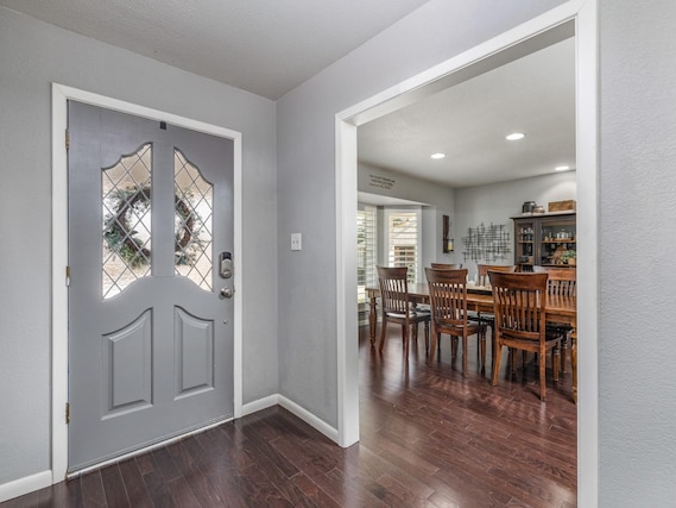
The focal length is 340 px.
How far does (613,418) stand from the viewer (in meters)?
1.10

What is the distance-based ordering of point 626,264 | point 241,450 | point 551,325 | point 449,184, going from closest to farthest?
point 626,264
point 241,450
point 551,325
point 449,184

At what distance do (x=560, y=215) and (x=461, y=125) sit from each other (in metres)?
2.91

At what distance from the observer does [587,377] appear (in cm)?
114

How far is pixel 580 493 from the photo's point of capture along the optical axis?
3.83 ft

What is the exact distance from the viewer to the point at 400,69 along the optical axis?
68.8 inches

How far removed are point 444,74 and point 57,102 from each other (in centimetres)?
198

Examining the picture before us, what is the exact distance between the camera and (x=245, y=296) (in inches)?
99.9

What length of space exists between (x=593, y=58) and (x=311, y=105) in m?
1.66

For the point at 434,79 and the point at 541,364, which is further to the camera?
the point at 541,364

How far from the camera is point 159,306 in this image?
216cm

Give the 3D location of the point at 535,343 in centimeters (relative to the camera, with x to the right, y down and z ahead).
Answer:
(162, 73, 272)

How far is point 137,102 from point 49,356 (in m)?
1.49

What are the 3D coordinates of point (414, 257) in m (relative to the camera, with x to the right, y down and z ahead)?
(1.37, 0.06, 6.05)

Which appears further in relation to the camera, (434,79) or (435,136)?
(435,136)

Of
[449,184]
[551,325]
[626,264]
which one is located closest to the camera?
[626,264]

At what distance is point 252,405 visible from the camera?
255 centimetres

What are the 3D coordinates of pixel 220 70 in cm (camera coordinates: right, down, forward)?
(-76, -120, 227)

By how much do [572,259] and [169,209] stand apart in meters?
5.31

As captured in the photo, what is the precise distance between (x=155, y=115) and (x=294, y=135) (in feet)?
2.89

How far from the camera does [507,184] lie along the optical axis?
5850 mm

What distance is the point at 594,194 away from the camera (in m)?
1.11
